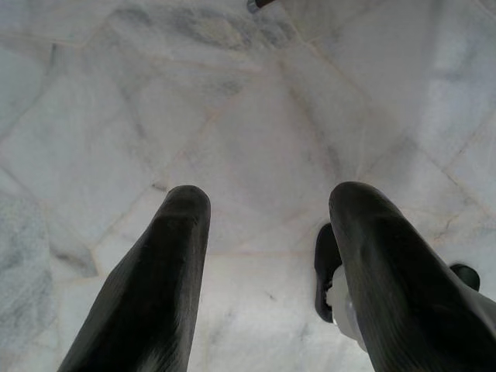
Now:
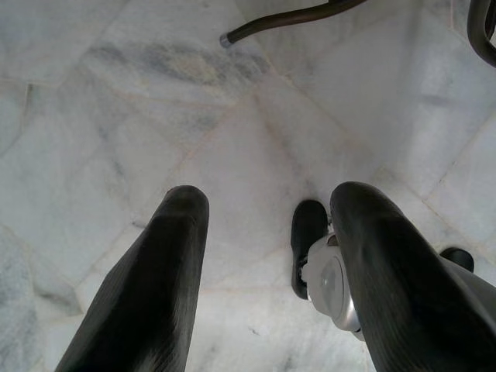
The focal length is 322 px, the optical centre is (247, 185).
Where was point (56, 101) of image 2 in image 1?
[79, 62]
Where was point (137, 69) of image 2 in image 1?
[163, 32]
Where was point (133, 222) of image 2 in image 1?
[153, 184]
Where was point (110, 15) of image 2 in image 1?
out of view
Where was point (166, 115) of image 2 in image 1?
[190, 78]
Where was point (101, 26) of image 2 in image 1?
out of view
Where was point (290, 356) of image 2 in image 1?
[306, 323]
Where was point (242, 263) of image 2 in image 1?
[262, 228]
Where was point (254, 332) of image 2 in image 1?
[272, 297]
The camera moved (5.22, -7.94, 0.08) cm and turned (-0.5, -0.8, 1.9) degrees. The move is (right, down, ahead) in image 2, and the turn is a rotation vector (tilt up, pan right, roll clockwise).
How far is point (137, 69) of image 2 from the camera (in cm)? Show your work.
In image 1: (163, 32)
Lens distortion: small
Corrected for the turn = (163, 32) rotated by (0.5, 0.8, -1.9) degrees = (162, 32)
Shift in y = 32 - 69 = -37 px
Pixels from centre = 32 - 185 = -153 px
Depth = (focal length · move down - pixels from centre · move ahead) / shift = (322 · (-7.94) - (-153) · 0.08) / (-37) = (-2556.68 - (-12.24)) / (-37) = -2544.44 / (-37) = 68.8 cm
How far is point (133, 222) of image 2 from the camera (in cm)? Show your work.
In image 1: (153, 184)
Lens distortion: small
Corrected for the turn = (153, 184) rotated by (0.5, 0.8, -1.9) degrees = (158, 184)
Shift in y = 184 - 222 = -38 px
Pixels from centre = 184 - 185 = -1 px
Depth = (focal length · move down - pixels from centre · move ahead) / shift = (322 · (-7.94) - (-1) · 0.08) / (-38) = (-2556.68 - (-0.08)) / (-38) = -2556.6 / (-38) = 67.3 cm
